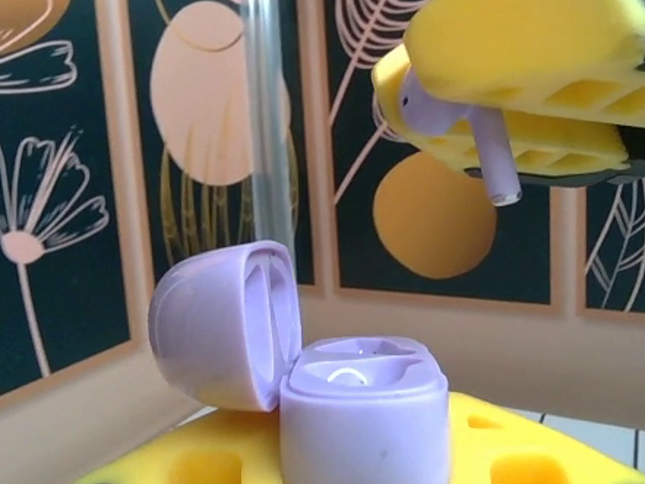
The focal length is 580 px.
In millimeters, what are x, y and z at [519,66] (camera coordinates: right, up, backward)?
(33, 29, -92)

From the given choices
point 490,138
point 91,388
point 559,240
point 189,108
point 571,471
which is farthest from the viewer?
point 189,108

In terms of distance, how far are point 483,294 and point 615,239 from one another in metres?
0.182

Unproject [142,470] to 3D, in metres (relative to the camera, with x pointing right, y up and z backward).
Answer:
(-0.021, -0.026, -0.069)

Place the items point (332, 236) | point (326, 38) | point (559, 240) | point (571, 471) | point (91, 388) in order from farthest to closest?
point (332, 236) → point (326, 38) → point (559, 240) → point (91, 388) → point (571, 471)

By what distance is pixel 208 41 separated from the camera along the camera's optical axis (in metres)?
0.782

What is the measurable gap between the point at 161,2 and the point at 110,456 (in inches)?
21.20

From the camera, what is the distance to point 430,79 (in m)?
0.100

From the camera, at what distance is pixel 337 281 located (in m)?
0.884

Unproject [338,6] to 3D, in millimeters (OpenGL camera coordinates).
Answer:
(23, 330, -794)

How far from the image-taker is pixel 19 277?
57.5 centimetres

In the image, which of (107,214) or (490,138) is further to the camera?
(107,214)

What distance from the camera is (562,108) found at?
102 millimetres

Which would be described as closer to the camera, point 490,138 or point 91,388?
point 490,138

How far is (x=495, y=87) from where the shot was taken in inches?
3.77

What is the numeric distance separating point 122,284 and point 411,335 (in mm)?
398

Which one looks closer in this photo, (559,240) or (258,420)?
(258,420)

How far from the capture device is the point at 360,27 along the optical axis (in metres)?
0.784

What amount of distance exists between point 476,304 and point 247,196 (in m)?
0.368

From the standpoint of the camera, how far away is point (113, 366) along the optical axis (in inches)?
26.63

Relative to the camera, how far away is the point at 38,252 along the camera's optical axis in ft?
1.941

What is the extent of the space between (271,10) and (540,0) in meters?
0.814
